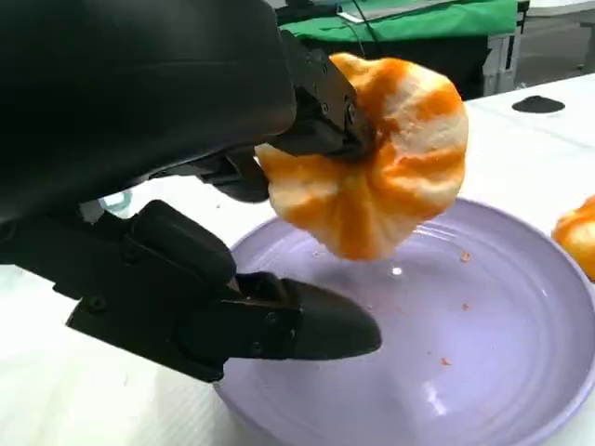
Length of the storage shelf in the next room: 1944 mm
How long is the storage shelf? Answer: The storage shelf is 1944 mm long.
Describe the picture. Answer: A black robotic gripper holds what looks like a peeled orange fruit above a light purple plate on a white surface.
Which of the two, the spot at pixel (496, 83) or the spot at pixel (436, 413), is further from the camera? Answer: The spot at pixel (496, 83)
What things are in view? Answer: A black gripper, a peeled orange fruit, a purple plate, part of another orange item, a white table and a green cloth are in view.
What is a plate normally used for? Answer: Holding or serving food.
